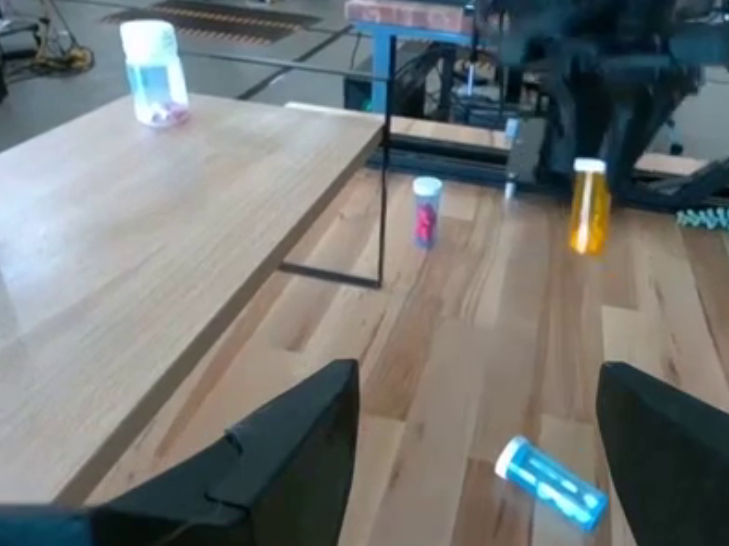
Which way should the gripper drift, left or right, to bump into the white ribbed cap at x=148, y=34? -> left
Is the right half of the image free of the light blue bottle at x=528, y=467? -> no
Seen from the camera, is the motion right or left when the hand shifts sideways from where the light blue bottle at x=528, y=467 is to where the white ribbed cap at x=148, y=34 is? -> left
